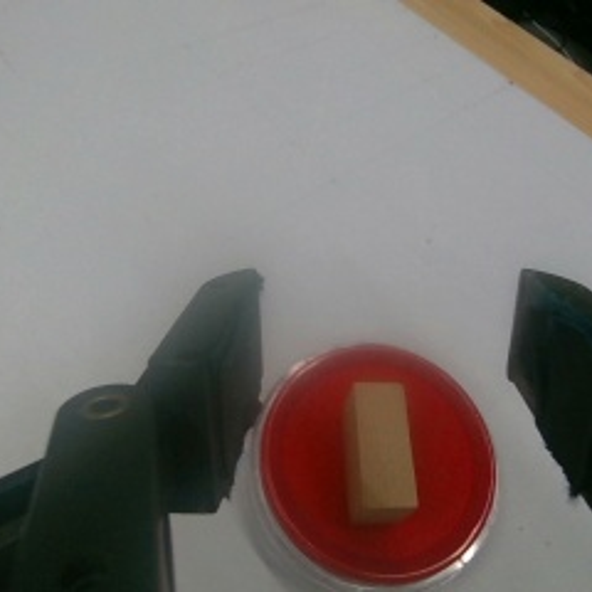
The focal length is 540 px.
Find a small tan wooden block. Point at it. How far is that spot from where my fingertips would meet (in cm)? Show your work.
Where the fingertips would meet: pixel (386, 326), depth ≈ 11.2 cm
Small tan wooden block: pixel (381, 450), depth ≈ 14.7 cm
Forward = object depth - fingertip depth = 14.7 - 11.2 = 3.5 cm
Right of the fingertips ≈ 0.1 cm
Down from the fingertips ≈ 3.6 cm
Distance = √(forward² + right² + down²) = √(3.5² + 0.1² + 3.6²) = 5.0 cm
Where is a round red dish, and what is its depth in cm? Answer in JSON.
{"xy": [304, 460], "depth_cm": 16.5}
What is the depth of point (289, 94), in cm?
28.1
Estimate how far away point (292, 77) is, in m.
0.29
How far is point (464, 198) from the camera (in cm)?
26.3
